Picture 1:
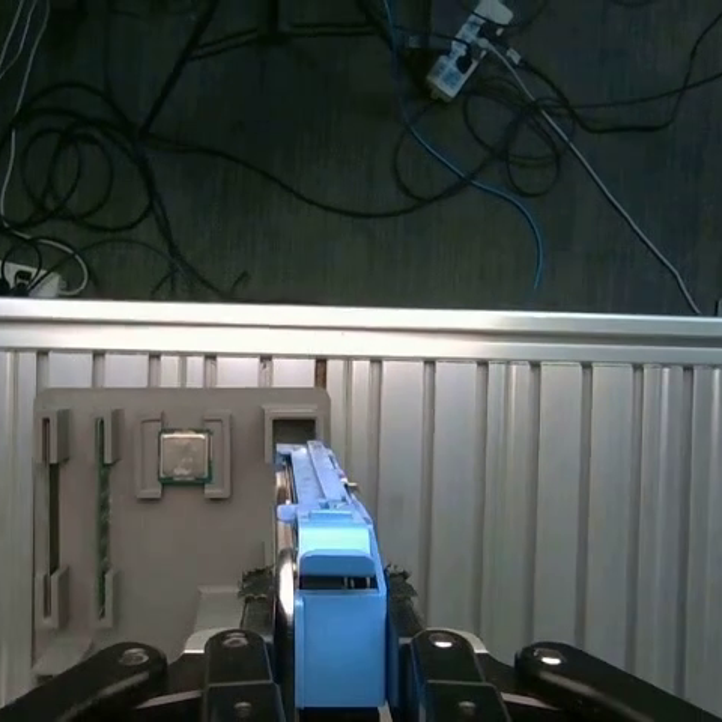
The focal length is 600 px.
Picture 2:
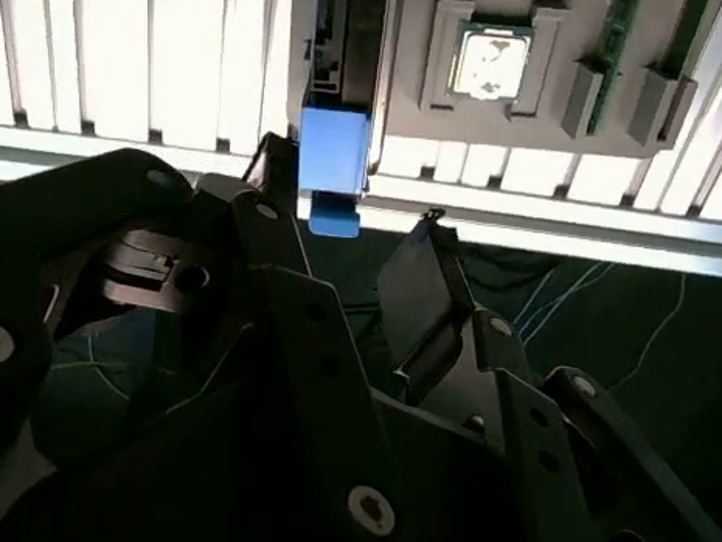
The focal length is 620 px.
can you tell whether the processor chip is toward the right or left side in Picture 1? left
